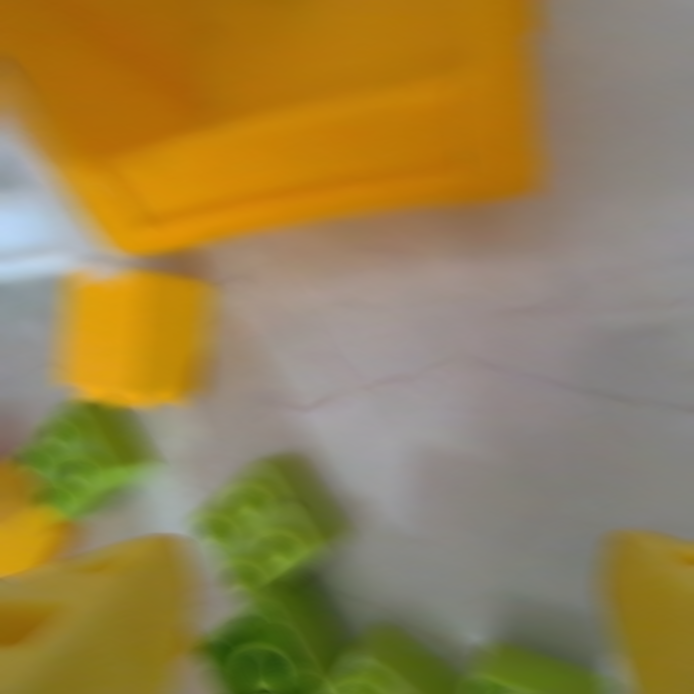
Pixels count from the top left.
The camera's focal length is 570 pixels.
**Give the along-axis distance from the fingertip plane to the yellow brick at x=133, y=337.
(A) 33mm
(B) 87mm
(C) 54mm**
B

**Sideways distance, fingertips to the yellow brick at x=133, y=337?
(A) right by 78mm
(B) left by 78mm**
B

